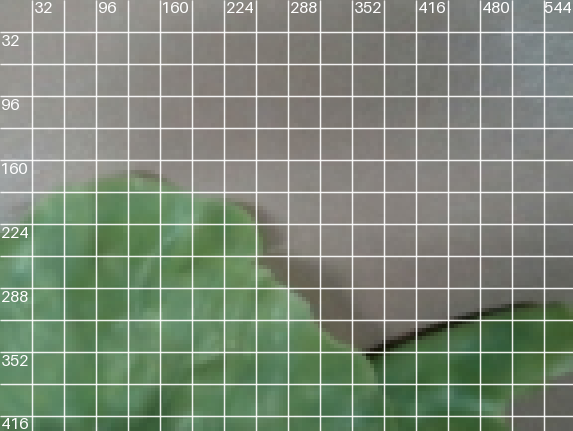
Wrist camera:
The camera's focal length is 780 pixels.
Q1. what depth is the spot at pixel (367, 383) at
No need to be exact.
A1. 149 millimeters.

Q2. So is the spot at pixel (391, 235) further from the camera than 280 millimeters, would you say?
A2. No.

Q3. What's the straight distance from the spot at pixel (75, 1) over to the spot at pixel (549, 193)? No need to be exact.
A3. 103 millimeters.

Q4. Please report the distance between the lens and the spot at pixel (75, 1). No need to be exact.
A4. 154 millimeters.

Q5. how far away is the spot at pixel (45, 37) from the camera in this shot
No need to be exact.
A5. 154 millimeters.

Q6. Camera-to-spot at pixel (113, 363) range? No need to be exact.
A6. 154 millimeters.

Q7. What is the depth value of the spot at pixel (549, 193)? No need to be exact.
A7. 161 millimeters.

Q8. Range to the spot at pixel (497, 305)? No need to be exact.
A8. 162 millimeters.

